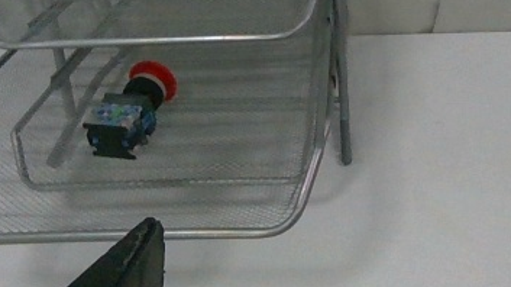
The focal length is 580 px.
Query: Fingertips: closer than 0.6m to the button @ (131,110)? Reply YES or NO.
Result: YES
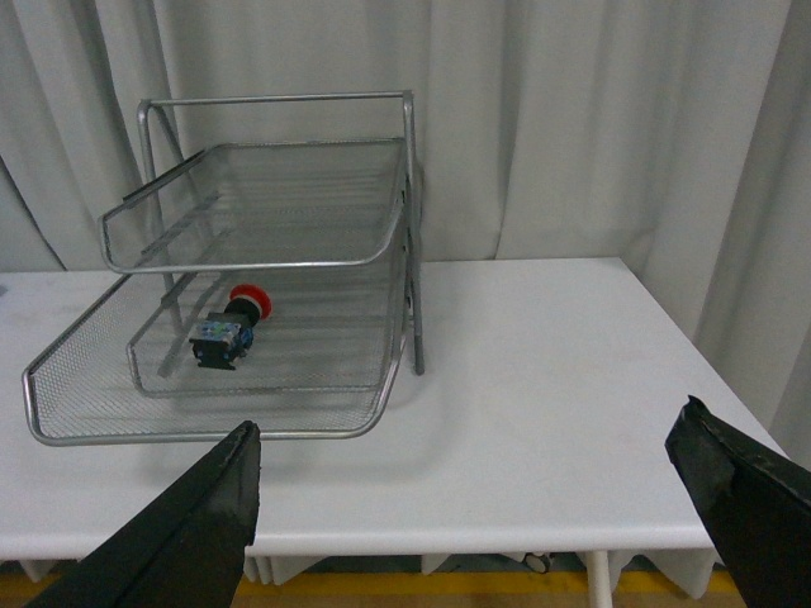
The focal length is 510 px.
Query: Fingertips: closer than 0.2m to the rack @ (76,432)? Reply YES or NO.
Result: NO
